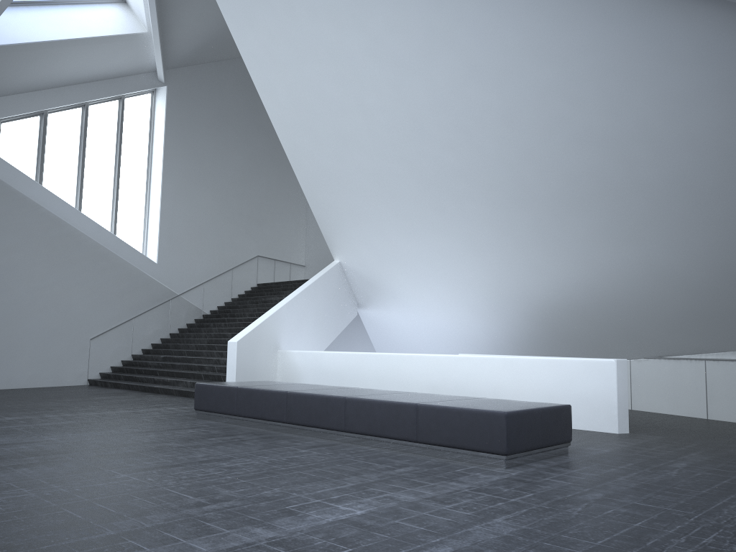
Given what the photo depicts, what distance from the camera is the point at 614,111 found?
925cm

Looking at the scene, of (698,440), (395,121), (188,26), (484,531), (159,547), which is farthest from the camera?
(188,26)

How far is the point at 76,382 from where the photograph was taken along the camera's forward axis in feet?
57.2

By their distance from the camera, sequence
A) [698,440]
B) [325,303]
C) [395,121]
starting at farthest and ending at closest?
1. [325,303]
2. [395,121]
3. [698,440]

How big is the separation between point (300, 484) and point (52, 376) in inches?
540

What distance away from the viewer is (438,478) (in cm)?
591

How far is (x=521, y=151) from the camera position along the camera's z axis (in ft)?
36.0

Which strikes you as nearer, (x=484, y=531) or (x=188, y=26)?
(x=484, y=531)

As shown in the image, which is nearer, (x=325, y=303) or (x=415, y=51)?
(x=415, y=51)

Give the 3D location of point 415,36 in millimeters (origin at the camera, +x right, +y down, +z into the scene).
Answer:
(777, -3959, 10526)

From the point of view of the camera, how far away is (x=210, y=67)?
74.7 ft

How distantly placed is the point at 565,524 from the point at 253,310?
55.8 feet

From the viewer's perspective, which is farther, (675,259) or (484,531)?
(675,259)

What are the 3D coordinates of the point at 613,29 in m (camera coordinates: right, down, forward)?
(3.21, -3.23, 8.34)

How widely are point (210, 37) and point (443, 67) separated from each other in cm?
1282

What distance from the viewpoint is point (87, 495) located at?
4.99 m

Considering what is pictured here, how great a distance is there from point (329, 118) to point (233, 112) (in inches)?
444

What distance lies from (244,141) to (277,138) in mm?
2316

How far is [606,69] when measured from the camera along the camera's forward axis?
29.0 ft

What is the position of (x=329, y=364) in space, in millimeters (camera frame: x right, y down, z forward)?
(-828, 1896, 13728)

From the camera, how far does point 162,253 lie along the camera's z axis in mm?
20418

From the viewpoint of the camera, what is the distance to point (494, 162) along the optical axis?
38.0 ft

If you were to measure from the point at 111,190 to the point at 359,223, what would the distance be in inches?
326
